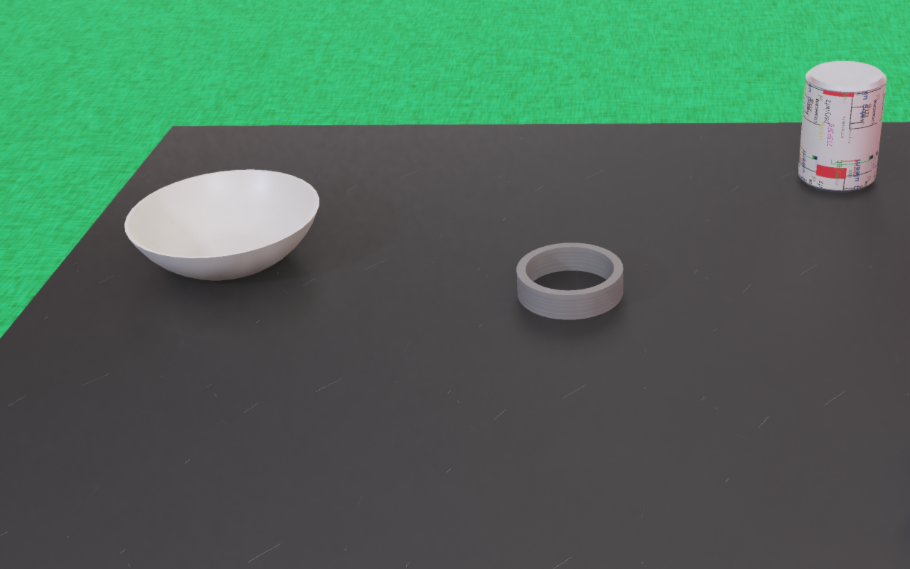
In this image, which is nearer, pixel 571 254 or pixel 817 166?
pixel 571 254

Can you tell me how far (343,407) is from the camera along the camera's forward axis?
983 millimetres

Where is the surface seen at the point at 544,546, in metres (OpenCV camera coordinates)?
(0.059, 0.171, 0.833)

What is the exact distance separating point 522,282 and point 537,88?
2691 mm

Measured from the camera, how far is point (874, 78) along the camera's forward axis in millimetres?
1199

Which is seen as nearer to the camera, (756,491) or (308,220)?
(756,491)

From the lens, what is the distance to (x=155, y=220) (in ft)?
3.985

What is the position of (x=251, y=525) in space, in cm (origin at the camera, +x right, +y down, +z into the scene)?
(-13.9, 16.4, 87.0)

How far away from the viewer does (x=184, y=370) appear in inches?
41.01

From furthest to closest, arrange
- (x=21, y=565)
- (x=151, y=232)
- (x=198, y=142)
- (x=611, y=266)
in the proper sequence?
(x=198, y=142) → (x=151, y=232) → (x=611, y=266) → (x=21, y=565)

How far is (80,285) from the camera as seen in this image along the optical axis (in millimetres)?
1177

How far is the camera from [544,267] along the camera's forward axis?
3.727 feet

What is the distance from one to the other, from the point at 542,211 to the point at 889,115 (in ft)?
7.926

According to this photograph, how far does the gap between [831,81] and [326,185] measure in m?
0.512

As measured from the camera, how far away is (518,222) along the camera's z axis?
1.230 meters

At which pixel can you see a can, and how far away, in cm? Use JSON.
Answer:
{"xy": [841, 126], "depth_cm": 120.4}

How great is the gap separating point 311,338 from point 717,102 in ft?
8.736

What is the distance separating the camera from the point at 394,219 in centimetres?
125.3
